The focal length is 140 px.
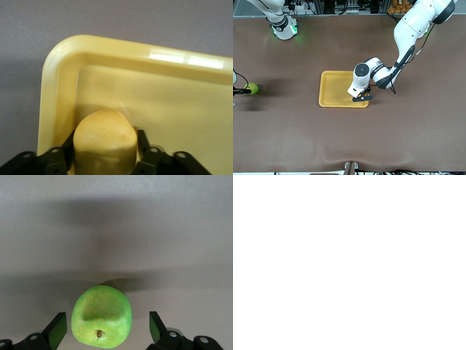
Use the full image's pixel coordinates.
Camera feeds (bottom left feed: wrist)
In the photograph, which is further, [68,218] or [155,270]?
[155,270]

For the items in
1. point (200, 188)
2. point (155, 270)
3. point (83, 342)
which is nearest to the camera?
point (200, 188)

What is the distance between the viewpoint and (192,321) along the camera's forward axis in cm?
24.4

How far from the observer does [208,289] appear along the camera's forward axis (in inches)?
8.48

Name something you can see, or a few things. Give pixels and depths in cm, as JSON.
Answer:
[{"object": "green apple", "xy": [103, 316], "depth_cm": 16.6}]

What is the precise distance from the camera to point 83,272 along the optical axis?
0.690 ft

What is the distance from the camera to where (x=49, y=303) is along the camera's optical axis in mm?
236

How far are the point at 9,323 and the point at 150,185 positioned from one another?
12.91 inches

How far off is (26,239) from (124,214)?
5.41 inches

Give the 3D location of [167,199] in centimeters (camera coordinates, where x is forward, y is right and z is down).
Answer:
(16.5, 5.9, -7.4)

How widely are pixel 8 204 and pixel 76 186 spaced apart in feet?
0.291

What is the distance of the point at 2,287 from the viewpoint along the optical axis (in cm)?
22.5

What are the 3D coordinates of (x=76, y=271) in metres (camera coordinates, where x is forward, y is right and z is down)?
(0.210, -0.060, 0.014)

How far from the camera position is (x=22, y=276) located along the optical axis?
216mm

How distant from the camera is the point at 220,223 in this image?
175 millimetres

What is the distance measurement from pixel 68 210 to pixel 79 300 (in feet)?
0.386

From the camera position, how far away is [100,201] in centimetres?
16.8

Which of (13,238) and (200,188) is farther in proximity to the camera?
(13,238)
